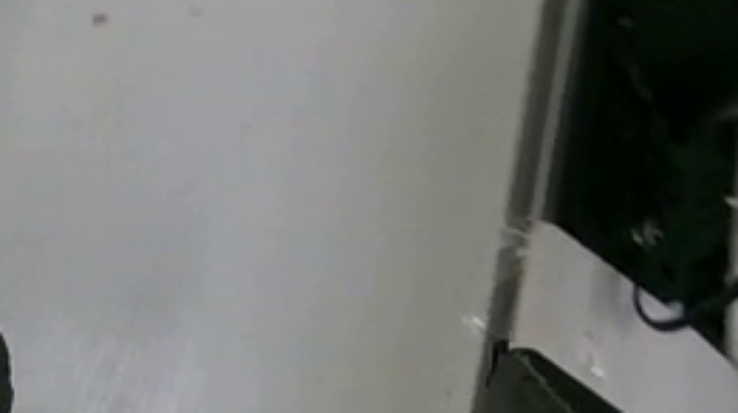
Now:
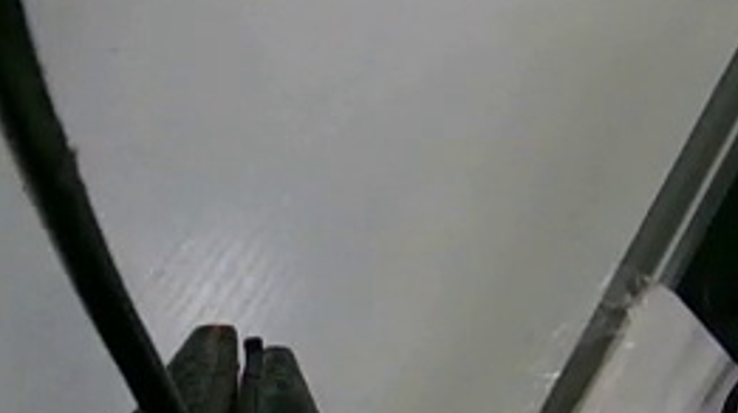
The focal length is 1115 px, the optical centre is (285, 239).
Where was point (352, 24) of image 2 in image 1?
[248, 69]
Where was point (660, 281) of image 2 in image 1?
[540, 218]
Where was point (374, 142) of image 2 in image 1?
[293, 160]
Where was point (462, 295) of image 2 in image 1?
[395, 267]
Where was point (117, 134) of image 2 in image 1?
[97, 197]
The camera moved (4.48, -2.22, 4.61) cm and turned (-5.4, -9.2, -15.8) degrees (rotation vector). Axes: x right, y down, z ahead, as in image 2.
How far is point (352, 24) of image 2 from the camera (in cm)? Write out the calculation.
Match in image 1: (248, 69)
Lens distortion: small
With the camera's turn undone = (248, 69) rotated by (5.4, 9.2, 15.8) degrees = (491, -21)
Disparity in x = 491 - 352 = 139 px
Pixels from centre = 491 - 285 = 206 px
Depth = (focal length * move right - pixels from centre * move ahead) / disparity = (1115 * 4.48 - 206 * 4.61) / 139 = (4995.2 - 949.66) / 139 = 4045.54 / 139 = 29.1 cm
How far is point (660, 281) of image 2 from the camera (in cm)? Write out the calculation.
Match in image 1: (540, 218)
Lens distortion: small
With the camera's turn undone = (540, 218) rotated by (5.4, 9.2, 15.8) degrees = (747, 210)
Disparity in x = 747 - 660 = 87 px
Pixels from centre = 747 - 285 = 462 px
Depth = (focal length * move right - pixels from centre * move ahead) / disparity = (1115 * 4.48 - 462 * 4.61) / 87 = (4995.2 - 2129.82) / 87 = 2865.38 / 87 = 32.9 cm
